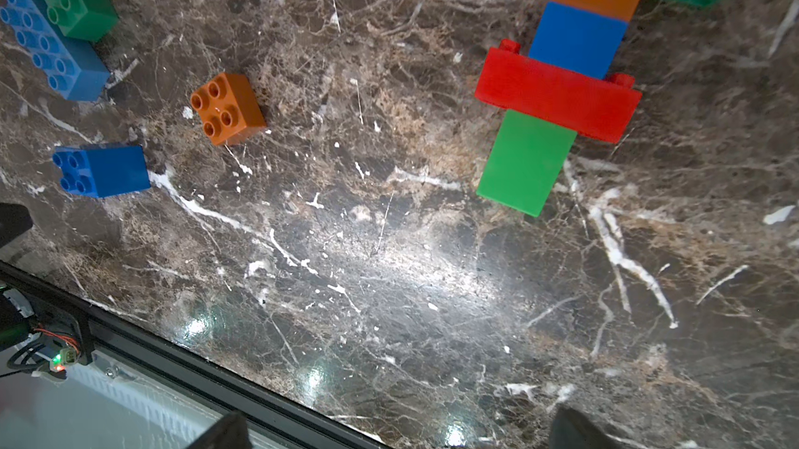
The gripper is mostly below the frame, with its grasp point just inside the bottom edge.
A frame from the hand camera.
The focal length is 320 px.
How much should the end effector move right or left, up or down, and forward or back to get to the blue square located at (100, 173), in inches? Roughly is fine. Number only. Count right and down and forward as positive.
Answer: -9, -1, 6
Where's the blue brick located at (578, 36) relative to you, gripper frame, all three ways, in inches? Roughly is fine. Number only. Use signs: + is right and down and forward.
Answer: 3, -4, 3
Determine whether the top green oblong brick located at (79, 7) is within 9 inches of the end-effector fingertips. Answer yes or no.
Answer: No.
